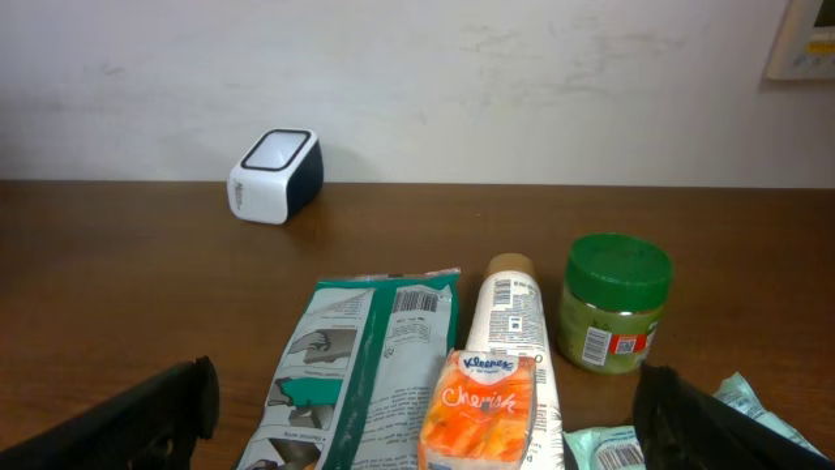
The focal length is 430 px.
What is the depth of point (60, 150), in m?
0.689
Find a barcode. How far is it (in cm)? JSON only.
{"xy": [598, 337], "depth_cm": 29.0}
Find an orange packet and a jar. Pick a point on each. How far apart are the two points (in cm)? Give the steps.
Orange packet: at (483, 405), depth ≈ 22.5 cm
Jar: at (619, 269), depth ≈ 27.6 cm
Gap across the image ≈ 11.8 cm
Depth gap = 27.6 − 22.5 = 5.1 cm
Total distance = √(gap across the image² + depth gap²) = √(11.8² + 5.1²) = 12.9 cm
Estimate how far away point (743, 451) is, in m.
0.063
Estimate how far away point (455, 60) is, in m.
0.544
